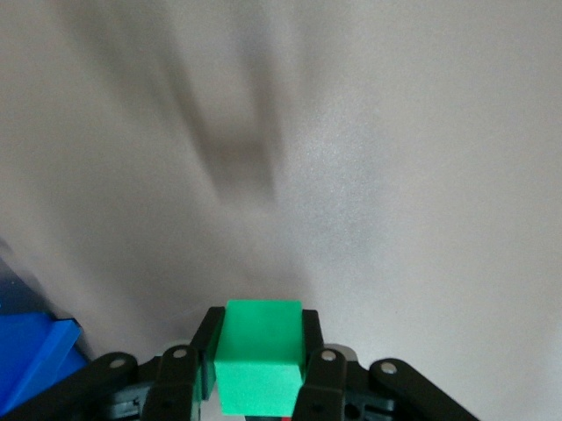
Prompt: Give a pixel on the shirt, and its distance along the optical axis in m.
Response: not in the image

